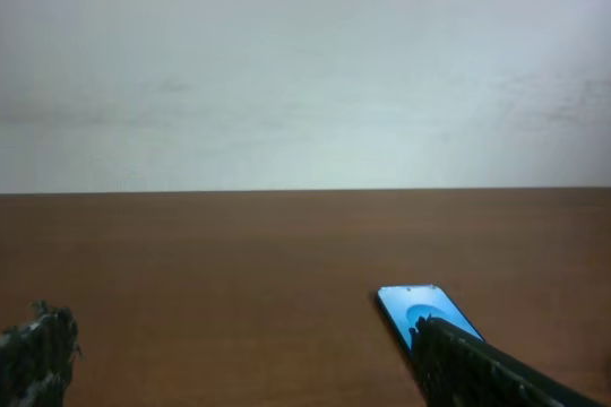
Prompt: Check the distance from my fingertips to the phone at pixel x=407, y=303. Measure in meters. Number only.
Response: 0.334

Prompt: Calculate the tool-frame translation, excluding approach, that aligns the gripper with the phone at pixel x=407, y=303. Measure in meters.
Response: right: 0.162; down: 0.187

